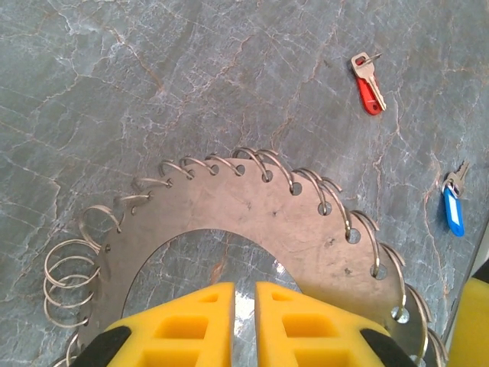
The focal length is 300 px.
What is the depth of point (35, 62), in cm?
14.8
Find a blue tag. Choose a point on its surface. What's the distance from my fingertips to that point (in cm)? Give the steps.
Where the fingertips would meet: at (244, 295), depth ~ 9.4 cm
Blue tag: at (452, 202), depth ~ 27.7 cm
Forward = object depth - fingertip depth = 27.7 - 9.4 = 18.3 cm
Right of the fingertips ~ 19.6 cm
Down from the fingertips ~ -1.7 cm
Straight-line distance = sqrt(forward**2 + right**2 + down**2) = sqrt(18.3**2 + 19.6**2 + (-1.7)**2) = 26.9 cm
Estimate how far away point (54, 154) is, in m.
0.15
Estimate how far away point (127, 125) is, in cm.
16.3
